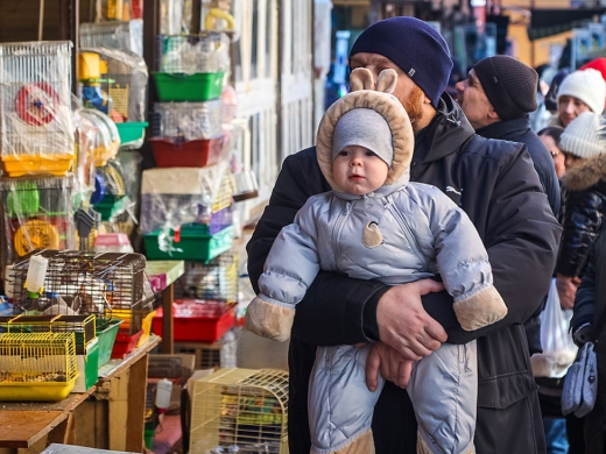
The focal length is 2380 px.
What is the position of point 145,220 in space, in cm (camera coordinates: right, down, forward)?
(-86, -3, 1298)

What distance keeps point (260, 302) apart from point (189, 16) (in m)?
9.97

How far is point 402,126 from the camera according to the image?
201 inches

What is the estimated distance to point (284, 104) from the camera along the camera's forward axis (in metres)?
23.8

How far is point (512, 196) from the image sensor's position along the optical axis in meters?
5.42

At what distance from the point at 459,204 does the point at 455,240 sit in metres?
0.41

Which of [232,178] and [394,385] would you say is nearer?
[394,385]

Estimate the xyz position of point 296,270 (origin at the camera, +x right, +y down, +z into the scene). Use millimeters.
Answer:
(-14, 95, 5206)

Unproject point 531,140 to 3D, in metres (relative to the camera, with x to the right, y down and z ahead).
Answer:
(0.86, -0.32, 8.89)

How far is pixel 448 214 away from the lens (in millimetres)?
5115

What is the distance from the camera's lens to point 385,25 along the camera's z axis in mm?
5653

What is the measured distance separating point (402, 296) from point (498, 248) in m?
0.30

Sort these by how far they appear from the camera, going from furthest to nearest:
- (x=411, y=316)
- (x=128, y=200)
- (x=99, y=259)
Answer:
(x=128, y=200) > (x=99, y=259) > (x=411, y=316)

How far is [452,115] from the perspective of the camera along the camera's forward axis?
5.61 m

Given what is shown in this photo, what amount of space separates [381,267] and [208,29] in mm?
9690

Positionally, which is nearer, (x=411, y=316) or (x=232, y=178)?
(x=411, y=316)

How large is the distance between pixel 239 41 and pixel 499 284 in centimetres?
1418

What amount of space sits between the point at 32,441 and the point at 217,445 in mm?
3882

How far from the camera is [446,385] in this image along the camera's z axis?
199 inches

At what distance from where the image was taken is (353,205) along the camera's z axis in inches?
206

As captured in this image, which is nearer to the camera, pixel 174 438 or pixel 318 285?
pixel 318 285

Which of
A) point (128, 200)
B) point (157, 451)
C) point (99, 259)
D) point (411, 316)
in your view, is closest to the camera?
point (411, 316)

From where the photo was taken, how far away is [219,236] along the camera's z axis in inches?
528
